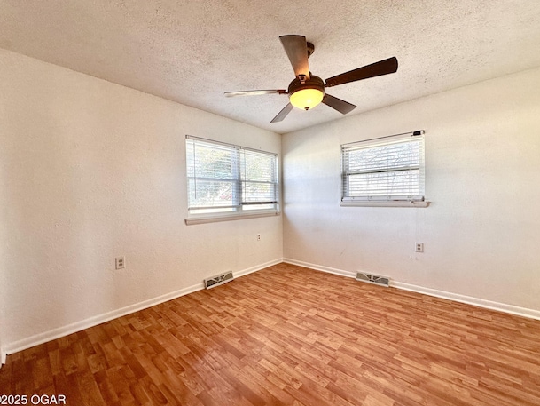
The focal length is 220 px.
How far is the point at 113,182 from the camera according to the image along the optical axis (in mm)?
2301

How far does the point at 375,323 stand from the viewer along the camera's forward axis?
203 cm

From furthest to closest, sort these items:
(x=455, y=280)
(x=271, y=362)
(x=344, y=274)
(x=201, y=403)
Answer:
(x=344, y=274) → (x=455, y=280) → (x=271, y=362) → (x=201, y=403)

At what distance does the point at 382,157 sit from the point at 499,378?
2415 millimetres

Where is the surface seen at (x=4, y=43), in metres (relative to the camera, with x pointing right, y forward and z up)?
(-2.02, 1.73, 1.21)

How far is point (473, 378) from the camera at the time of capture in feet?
4.52

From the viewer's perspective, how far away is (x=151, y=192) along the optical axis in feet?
8.42

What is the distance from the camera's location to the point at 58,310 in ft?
6.48

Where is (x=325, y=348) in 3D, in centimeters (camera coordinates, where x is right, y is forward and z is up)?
(45, 171, -116)

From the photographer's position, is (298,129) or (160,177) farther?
(298,129)

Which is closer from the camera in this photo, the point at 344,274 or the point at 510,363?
the point at 510,363

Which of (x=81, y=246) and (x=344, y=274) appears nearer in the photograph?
(x=81, y=246)

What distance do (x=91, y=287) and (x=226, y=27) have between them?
2.58 meters

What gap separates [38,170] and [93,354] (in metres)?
1.59

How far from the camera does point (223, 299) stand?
2.62 m

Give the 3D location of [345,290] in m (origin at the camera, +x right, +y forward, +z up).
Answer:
(1.00, 2.82, -1.15)

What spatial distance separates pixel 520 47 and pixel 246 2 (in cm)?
225

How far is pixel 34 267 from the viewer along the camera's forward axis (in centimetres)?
189

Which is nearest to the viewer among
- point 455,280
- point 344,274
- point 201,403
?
point 201,403

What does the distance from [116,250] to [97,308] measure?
1.86 ft

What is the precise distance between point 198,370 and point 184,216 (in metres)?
1.77

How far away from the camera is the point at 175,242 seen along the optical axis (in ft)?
9.03

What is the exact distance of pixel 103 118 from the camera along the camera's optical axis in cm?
224
